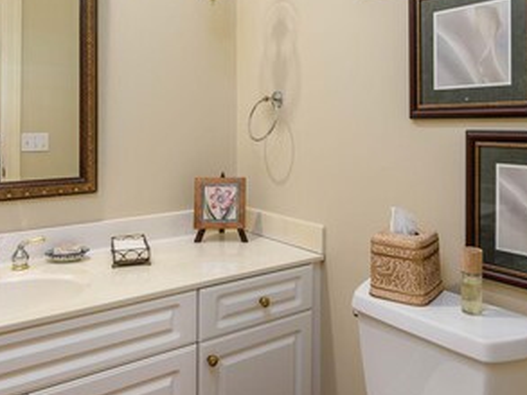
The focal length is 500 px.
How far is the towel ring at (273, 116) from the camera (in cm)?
206.6
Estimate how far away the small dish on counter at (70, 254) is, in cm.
172.4
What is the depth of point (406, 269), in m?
1.337
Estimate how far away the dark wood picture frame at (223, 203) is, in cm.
201.2
